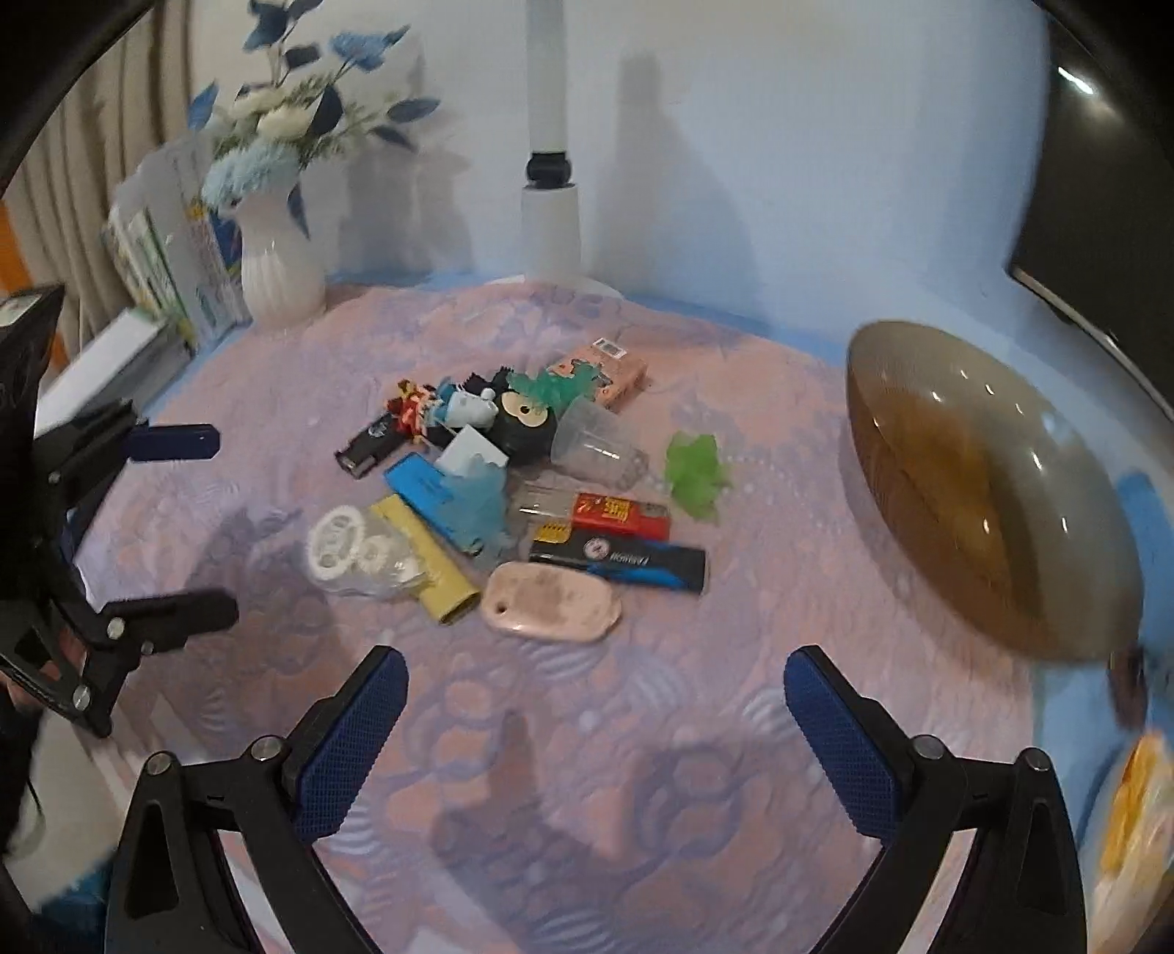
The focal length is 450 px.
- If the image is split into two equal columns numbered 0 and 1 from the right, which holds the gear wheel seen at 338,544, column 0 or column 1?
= column 1
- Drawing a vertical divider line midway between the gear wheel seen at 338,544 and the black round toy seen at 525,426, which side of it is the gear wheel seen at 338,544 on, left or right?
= left
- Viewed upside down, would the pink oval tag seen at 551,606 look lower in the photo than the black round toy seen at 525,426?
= no
